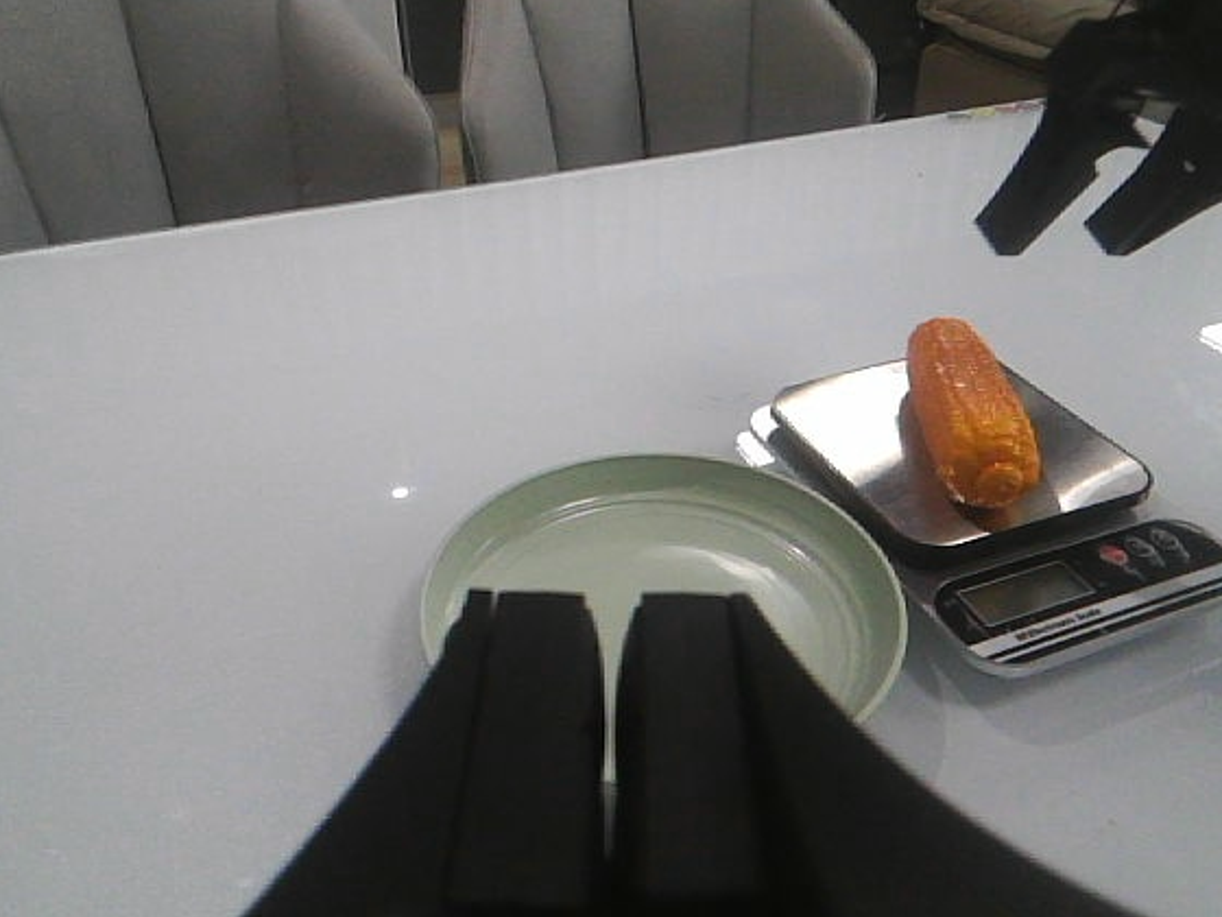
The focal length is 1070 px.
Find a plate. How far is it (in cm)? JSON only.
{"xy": [614, 529], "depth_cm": 50.6}
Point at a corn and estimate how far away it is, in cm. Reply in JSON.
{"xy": [976, 431], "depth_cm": 45.4}
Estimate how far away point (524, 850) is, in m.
0.07
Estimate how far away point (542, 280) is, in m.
0.76
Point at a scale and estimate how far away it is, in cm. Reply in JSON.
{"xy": [1039, 584], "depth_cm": 45.1}
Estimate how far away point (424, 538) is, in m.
0.52
